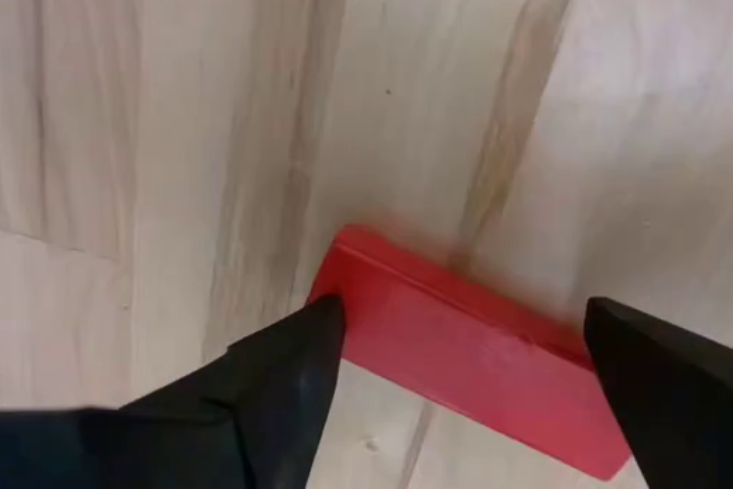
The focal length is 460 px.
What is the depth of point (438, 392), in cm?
10.4
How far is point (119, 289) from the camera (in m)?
0.106
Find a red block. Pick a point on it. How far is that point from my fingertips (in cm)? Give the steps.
Where the fingertips would meet: pixel (470, 315), depth: about 10.9 cm
Red block: pixel (441, 335), depth: about 9.8 cm
Ahead = object depth - fingertip depth = 9.8 - 10.9 = -1.1 cm
Right of the fingertips: about -0.7 cm
Down from the fingertips: about 0.2 cm
Total distance = sqrt(ahead^2 + right^2 + down^2) = sqrt((-1.1)^2 + (-0.7)^2 + 0.2^2) = 1.3 cm
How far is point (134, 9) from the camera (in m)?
0.082
